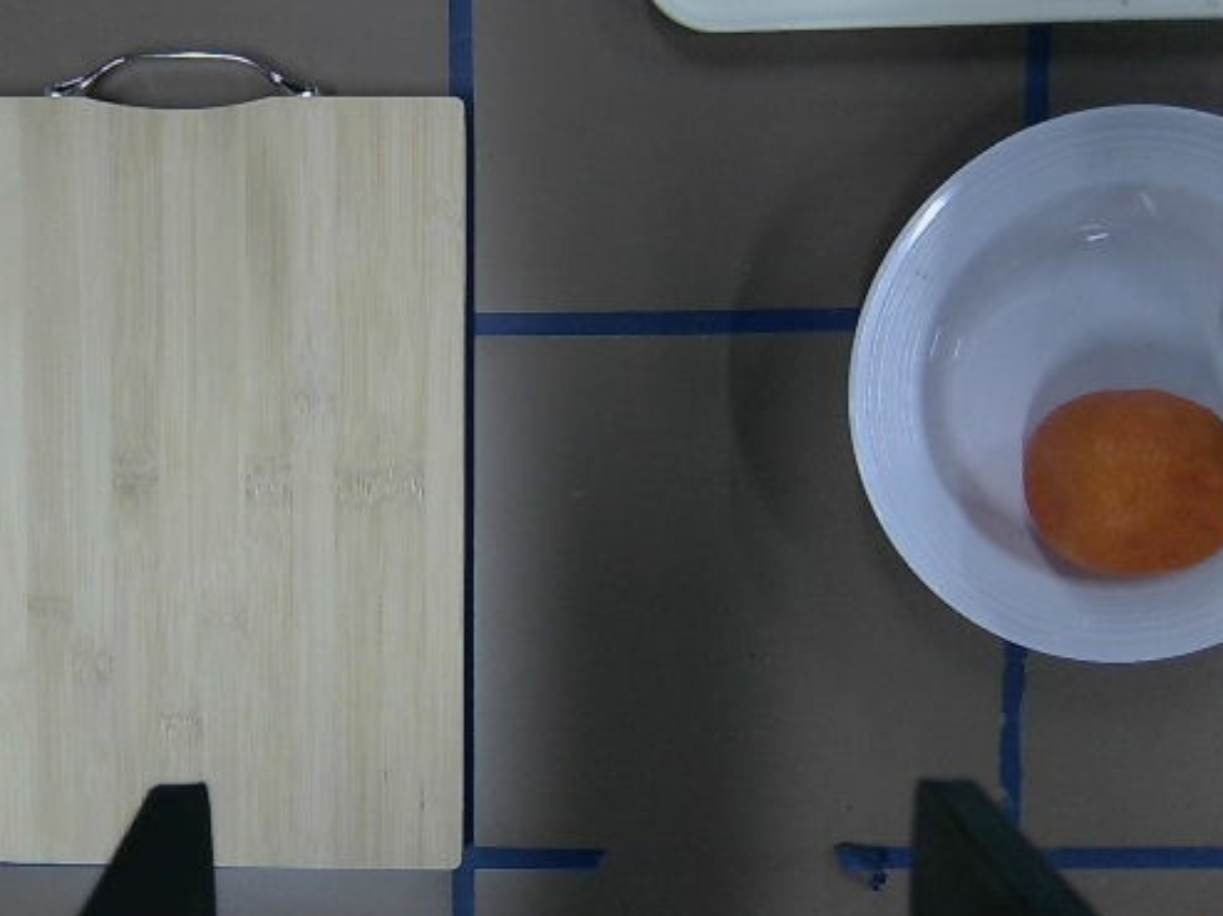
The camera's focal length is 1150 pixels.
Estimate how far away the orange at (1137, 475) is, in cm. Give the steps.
Real size ≈ 7.0 cm
Edges: (1137, 390), (1137, 574)
Size in pixels = 574 − 390 = 184 px
Distance = focal length × real size / size in pixels = 1150 × 7.0 / 184 = 43.8 cm
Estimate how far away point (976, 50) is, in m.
0.481
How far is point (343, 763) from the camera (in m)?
0.505
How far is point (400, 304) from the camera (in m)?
0.487
